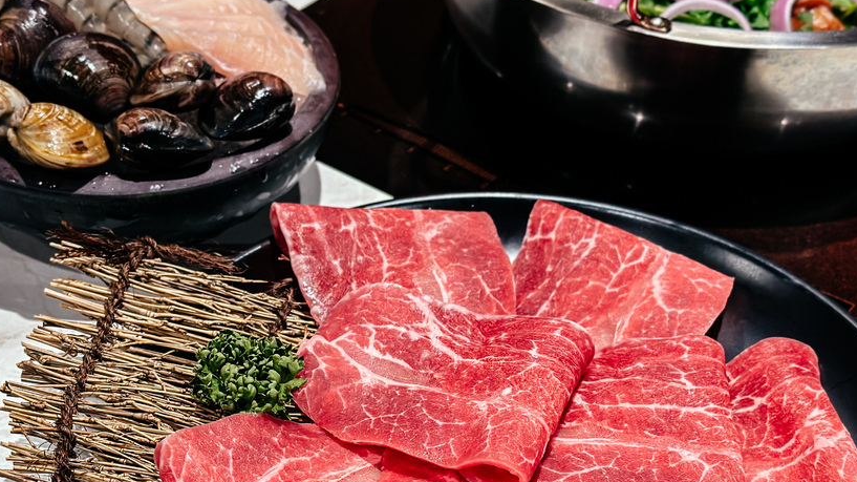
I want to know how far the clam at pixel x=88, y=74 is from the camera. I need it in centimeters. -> 49.5 cm
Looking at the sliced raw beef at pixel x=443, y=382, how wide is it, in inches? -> 2.4 in
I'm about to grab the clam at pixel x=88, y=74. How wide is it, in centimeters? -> 4.4 cm
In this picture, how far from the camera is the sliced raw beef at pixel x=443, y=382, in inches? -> 17.4 in
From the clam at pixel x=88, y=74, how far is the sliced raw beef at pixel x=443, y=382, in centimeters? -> 20.6 cm
